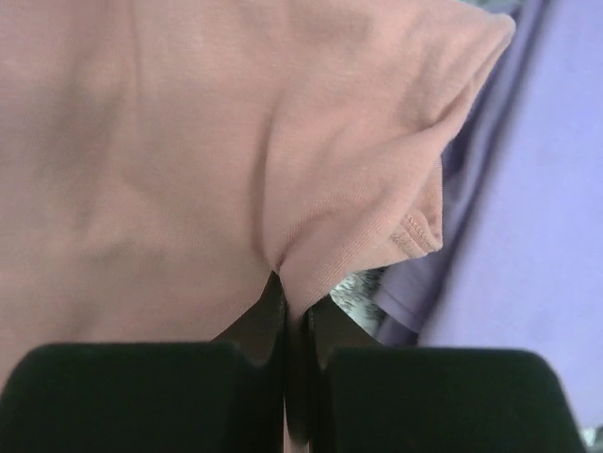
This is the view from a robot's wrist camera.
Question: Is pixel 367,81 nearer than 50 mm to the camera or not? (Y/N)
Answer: N

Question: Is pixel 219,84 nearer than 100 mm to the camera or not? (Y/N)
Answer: N

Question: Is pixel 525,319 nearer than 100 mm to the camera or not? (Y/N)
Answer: N

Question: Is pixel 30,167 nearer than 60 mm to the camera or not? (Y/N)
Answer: N

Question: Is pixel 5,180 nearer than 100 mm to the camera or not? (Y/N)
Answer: N

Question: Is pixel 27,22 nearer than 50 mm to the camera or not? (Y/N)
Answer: N

